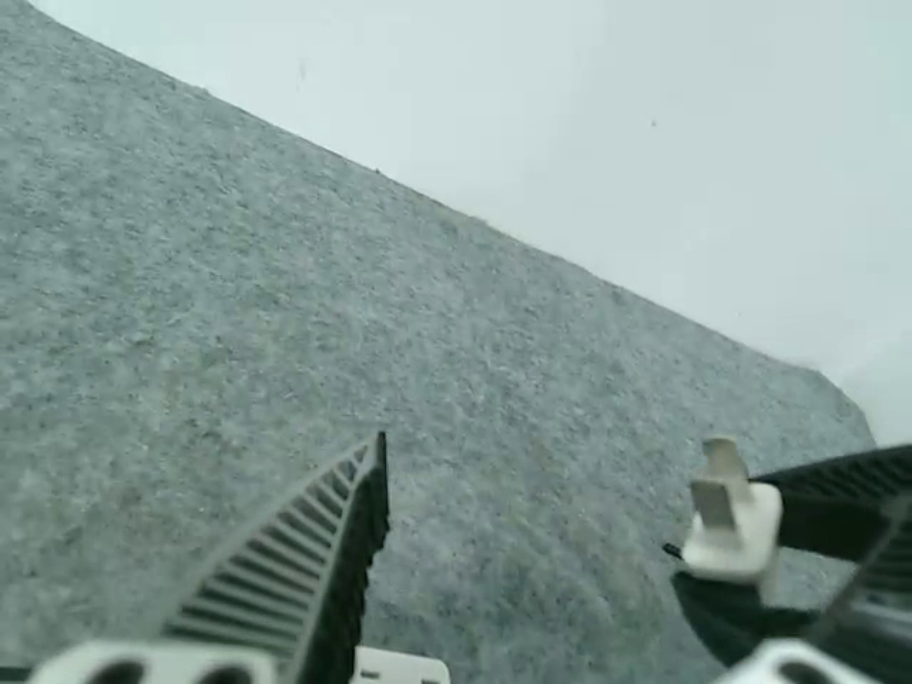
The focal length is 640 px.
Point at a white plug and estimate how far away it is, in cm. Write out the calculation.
Pixel: (733, 537)
Opposite edges: (696, 511), (780, 523)
Span in pixels = √((780 − 696)² + (523 − 511)²) = 85 px
True span ≈ 1.7 cm
Distance from the camera = focal length × true span / span in pixels = 640 × 1.7 / 85 = 12.8 cm
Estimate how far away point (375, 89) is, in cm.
43.3
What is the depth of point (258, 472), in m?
0.24
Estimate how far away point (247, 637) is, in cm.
7.9
